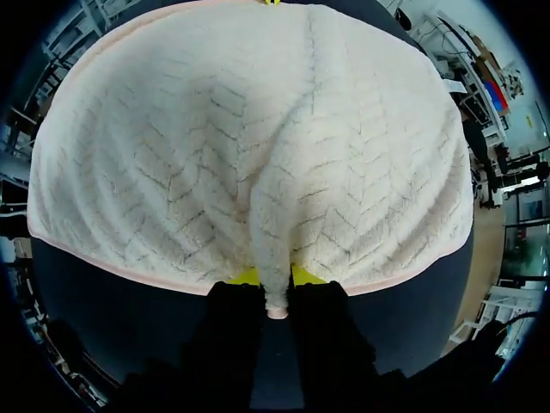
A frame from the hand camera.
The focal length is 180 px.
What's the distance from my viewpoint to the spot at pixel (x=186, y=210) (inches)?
I'd say 4.2 in.
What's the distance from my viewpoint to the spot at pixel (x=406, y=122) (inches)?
I'd say 4.8 in.
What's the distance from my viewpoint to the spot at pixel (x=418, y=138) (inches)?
I'd say 4.8 in.
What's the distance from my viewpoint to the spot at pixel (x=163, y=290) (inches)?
I'd say 3.9 in.
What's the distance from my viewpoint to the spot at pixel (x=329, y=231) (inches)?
I'd say 4.2 in.
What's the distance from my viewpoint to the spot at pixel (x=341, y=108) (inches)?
I'd say 4.6 in.
